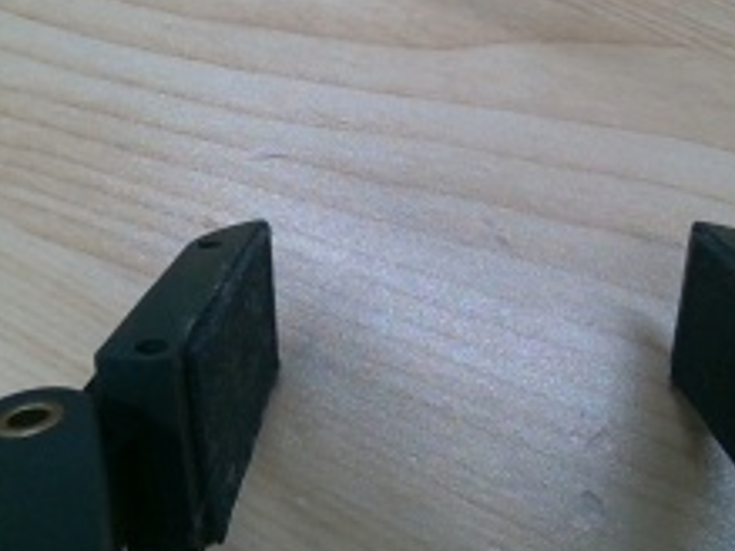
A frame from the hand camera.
Operator: which is nearer, point column 239, row 280 or point column 65, row 277
[1] point column 65, row 277
[2] point column 239, row 280
Robot: [2]
Operator: Measure how far point column 340, row 351 and point column 327, row 414 are from each other.
[1] 0.8 inches
[2] 0.4 inches
Robot: [2]
Operator: Estimate the distance from the camera to point column 729, row 105.
[1] 1.7 inches
[2] 2.9 inches
[3] 8.5 inches
[4] 5.0 inches
Robot: [4]
Operator: Are the camera and point column 266, row 441 more than 8 inches apart?
[1] No
[2] Yes
Robot: [1]
